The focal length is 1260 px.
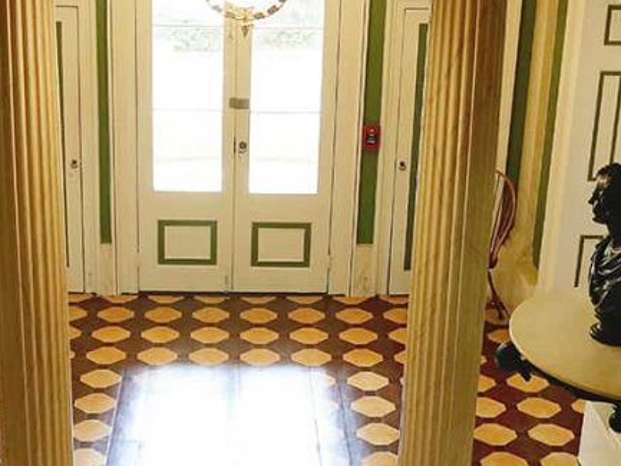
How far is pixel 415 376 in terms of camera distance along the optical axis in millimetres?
5124

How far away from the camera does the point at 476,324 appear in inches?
198

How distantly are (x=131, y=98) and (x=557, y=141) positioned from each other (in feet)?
9.33

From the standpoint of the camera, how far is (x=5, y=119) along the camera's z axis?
447 cm

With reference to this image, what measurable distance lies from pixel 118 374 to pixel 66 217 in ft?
4.99

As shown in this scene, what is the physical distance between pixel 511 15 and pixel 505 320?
2.06m

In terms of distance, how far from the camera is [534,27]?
27.8 feet

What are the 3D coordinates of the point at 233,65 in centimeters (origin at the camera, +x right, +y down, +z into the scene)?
(-53, -113, 858)

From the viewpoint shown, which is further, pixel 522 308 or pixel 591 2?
pixel 591 2

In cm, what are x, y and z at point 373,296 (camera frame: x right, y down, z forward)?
(46, 46, 927)

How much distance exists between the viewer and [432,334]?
502cm

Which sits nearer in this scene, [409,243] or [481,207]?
[481,207]

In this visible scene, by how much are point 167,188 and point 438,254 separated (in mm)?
4342

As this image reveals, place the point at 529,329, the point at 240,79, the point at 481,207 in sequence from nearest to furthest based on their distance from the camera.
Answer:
the point at 481,207 < the point at 529,329 < the point at 240,79

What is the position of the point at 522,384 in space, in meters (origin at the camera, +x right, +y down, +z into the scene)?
(1.32, 0.95, 7.95)

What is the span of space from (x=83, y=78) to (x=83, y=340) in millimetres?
1770

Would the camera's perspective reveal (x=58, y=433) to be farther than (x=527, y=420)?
No

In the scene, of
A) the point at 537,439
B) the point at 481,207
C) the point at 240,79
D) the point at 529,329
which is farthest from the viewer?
the point at 240,79

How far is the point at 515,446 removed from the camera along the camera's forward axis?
23.7 feet

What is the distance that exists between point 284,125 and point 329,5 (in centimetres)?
89

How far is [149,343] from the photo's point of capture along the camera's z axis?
838 cm

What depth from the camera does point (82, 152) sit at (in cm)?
873

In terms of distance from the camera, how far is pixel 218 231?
9.09m
